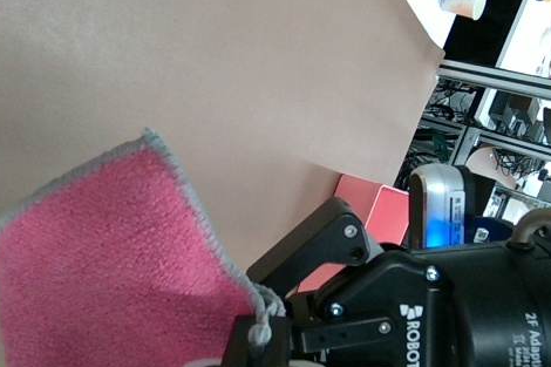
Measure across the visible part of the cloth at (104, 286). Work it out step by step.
True size ≈ 9.8 cm
Edge pixels: (3, 340), (211, 230)
Size in the image = √((211 - 3)² + (340 - 230)²) = 235 px
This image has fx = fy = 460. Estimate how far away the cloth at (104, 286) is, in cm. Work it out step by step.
Distance = focal length × true size / size in the image = 460 × 9.8 / 235 = 19.2 cm
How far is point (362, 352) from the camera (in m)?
0.208
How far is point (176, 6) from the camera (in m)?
0.541
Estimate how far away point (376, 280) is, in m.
0.208
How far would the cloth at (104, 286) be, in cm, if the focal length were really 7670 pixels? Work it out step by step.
Distance = focal length × true size / size in the image = 7670 × 9.8 / 235 = 319.9 cm
